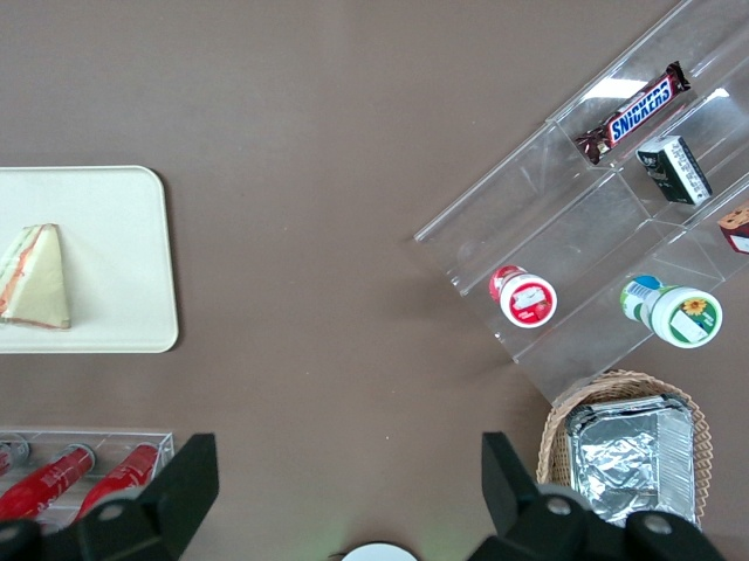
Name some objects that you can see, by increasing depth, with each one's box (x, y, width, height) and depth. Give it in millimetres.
- white container red lid: [489, 265, 68, 63], 427 mm
- clear plastic organizer: [415, 0, 334, 401], 599 mm
- white plastic tray: [0, 166, 178, 187], 620 mm
- wicker basket: [537, 370, 176, 150], 634 mm

